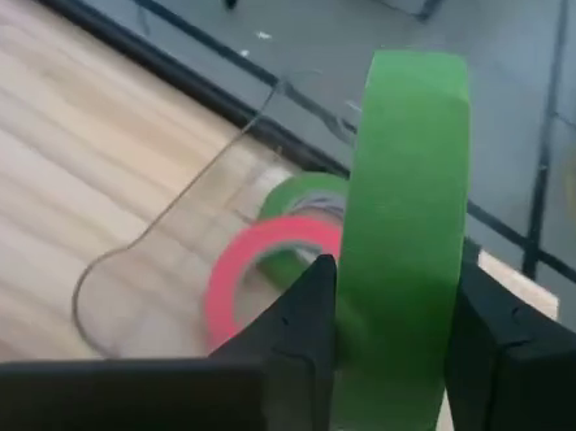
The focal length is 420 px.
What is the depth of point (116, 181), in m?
0.339
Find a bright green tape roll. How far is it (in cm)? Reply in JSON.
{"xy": [408, 183], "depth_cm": 8.5}
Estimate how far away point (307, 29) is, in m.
2.043
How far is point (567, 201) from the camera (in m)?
2.074
